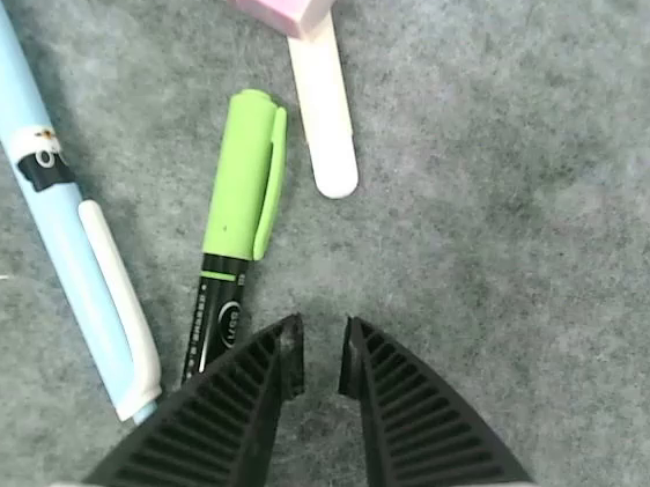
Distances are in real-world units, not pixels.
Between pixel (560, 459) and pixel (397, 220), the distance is 8 cm.
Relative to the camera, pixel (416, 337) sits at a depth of 14 cm.
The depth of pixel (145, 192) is 13 cm.
